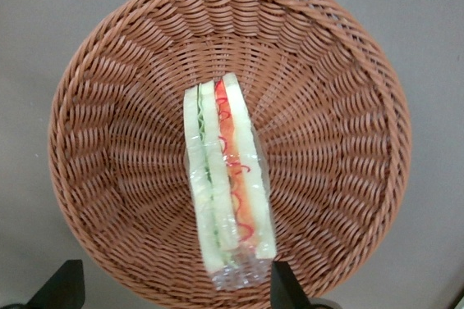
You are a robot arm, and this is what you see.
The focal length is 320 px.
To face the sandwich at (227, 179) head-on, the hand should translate 2.9 cm right and 3.3 cm up.
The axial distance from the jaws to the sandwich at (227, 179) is 5.8 cm.
